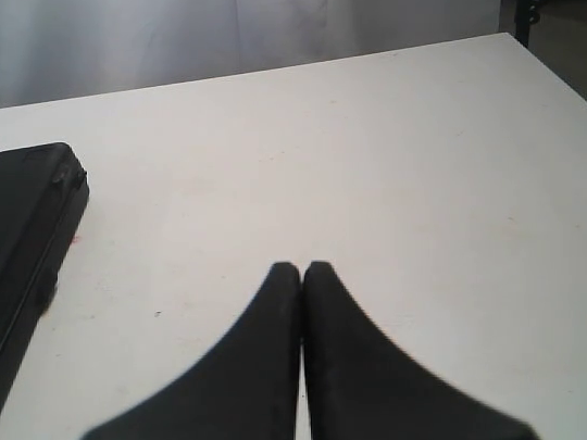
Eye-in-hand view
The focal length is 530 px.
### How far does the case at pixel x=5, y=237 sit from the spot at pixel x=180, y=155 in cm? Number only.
20

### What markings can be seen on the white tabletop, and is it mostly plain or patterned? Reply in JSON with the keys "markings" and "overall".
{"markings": "a few small dark specks and a faint reddish mark near the left side", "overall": "mostly plain"}

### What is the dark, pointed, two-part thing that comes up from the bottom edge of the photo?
the gripper's fingers

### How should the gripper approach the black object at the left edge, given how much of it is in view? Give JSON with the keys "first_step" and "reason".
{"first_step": "move the camera left to see the whole object before trying to grasp it", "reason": "it is cut off by the edge of the photo, so its full shape and any good grip points can't be seen"}

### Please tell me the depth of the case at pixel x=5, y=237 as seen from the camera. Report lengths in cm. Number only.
35

